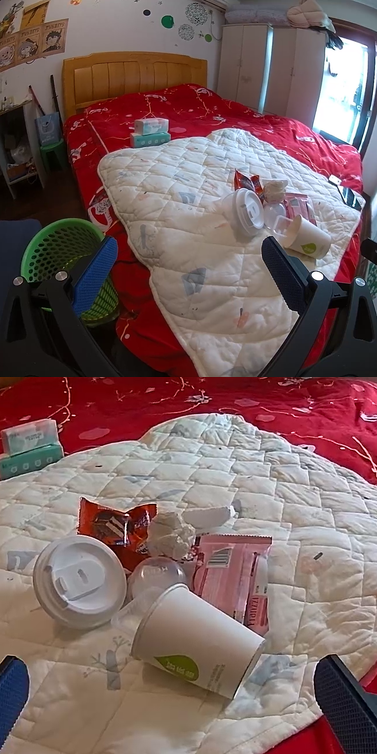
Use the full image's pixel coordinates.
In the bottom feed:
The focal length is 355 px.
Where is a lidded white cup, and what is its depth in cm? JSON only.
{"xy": [81, 583], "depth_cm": 31.7}
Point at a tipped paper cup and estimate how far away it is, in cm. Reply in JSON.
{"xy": [199, 649], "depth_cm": 24.4}
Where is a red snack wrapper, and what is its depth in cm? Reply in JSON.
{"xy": [115, 523], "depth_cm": 38.6}
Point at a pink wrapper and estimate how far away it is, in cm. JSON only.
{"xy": [239, 571], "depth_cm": 33.5}
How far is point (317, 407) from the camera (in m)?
1.075
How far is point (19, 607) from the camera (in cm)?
35.4
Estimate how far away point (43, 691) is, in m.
0.273
